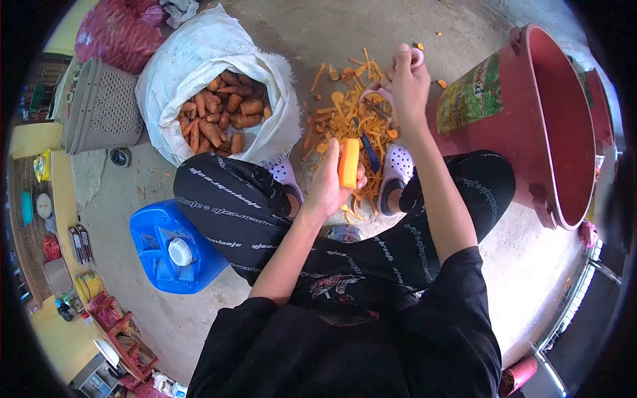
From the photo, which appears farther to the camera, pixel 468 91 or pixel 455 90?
pixel 455 90

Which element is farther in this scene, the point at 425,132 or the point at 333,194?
the point at 333,194

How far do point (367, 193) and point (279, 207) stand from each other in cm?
32.1

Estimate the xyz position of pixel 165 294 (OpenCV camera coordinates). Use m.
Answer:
(-0.884, 0.542, 0.826)

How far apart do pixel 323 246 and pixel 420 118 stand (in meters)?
0.29

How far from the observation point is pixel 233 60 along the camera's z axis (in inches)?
17.76

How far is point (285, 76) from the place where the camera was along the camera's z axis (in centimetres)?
59.3

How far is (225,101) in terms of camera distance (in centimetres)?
63.4

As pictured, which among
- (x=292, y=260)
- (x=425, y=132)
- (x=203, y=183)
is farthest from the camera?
(x=292, y=260)

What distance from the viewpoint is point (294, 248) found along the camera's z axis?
1.045 ft

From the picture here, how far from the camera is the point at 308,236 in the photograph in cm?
32.7

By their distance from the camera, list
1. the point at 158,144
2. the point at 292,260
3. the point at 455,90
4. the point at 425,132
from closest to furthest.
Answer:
the point at 425,132 < the point at 292,260 < the point at 455,90 < the point at 158,144

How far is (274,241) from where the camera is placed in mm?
347

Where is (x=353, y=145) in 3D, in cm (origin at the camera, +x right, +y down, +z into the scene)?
(5.0, -8.1, 29.3)

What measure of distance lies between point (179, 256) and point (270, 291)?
274mm

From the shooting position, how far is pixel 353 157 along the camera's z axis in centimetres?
29.7

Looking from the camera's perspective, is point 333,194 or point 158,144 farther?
point 158,144

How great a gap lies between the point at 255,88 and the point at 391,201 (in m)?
0.58

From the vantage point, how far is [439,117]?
1.603 ft

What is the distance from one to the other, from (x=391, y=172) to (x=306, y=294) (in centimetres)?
45.8

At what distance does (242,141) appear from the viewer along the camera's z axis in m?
0.67

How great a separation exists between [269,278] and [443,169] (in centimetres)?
32.1

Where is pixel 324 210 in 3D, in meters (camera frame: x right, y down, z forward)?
(0.007, 0.016, 0.317)
